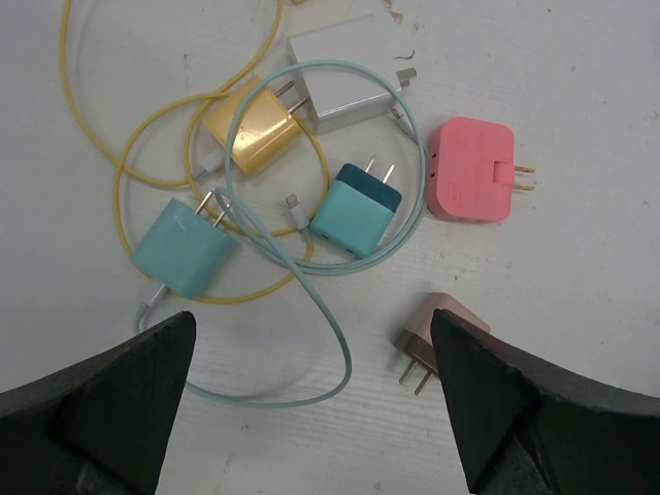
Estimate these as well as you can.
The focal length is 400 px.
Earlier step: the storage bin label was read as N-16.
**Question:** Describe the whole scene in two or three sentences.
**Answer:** Several wall chargers and plug adapters in different colours are scattered on a pale surface. Long, thin cables loop loosely around and over some of them. Two dark gripper fingers reach in from the bottom corners of the view.

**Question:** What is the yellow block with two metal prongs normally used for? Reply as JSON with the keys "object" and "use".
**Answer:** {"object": "yellow wall charger", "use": "plugging into a wall outlet to power or charge electronic devices"}

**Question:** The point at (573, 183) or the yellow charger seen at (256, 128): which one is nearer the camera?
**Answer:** yellow charger seen at (256, 128)

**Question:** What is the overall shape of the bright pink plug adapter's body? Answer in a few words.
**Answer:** A rounded rectangle

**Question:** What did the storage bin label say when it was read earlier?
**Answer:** The storage bin label said N-16.

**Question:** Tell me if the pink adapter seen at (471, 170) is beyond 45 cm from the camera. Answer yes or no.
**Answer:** No.

